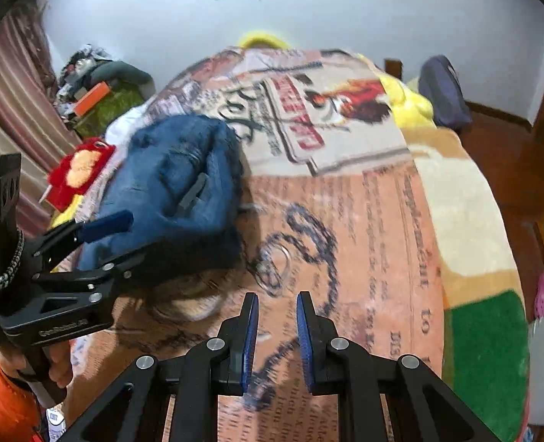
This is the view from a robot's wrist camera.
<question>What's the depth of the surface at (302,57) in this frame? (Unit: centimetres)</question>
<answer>About 59.6 centimetres</answer>
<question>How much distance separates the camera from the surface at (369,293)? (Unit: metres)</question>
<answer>About 0.199 metres</answer>
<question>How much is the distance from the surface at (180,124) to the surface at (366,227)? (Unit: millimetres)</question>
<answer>About 251 millimetres</answer>
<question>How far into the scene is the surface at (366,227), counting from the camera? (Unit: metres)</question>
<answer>About 0.241 metres</answer>
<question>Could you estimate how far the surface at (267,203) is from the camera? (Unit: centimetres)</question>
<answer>About 28.8 centimetres</answer>
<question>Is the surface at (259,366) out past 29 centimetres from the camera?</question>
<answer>Nope</answer>
